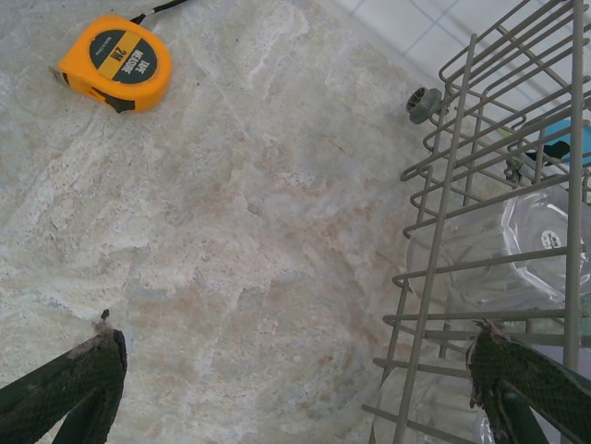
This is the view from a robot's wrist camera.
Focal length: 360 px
The camera's distance to the point at (366,73) is greater than its distance to the point at (408,381) by 0.162 m.
Along the camera's viewing axis, the orange tape measure at (115,63) is 0.233 m out.
Judging by eye, the point at (265,289) is 0.258 m from the camera.
The camera sees the point at (36,314) at a depth of 0.199 m.
The range from the camera to the point at (571,175) is 0.164 m.
